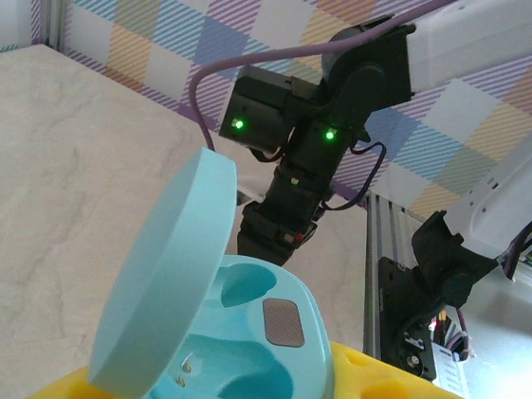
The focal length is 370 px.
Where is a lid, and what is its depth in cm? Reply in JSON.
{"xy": [167, 274], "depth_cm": 5.4}
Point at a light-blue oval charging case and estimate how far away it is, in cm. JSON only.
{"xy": [211, 336], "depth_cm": 7.9}
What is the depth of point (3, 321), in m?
0.319
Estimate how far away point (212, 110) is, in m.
0.775
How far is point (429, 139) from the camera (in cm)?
68.9
